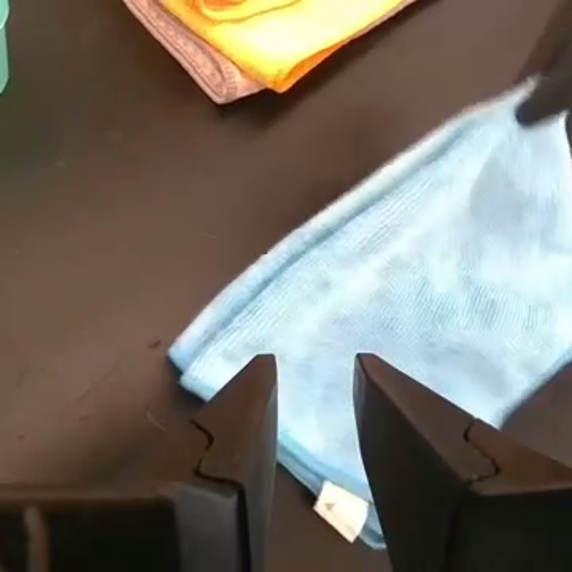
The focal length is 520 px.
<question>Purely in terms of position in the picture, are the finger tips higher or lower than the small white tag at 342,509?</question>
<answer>higher</answer>
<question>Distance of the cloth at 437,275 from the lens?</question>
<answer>approx. 26 centimeters</answer>
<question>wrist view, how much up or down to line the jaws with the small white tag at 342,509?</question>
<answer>11 centimeters down</answer>
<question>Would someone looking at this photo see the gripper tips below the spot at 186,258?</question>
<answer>yes</answer>
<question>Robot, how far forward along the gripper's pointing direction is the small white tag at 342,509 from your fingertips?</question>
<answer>approx. 8 centimeters</answer>
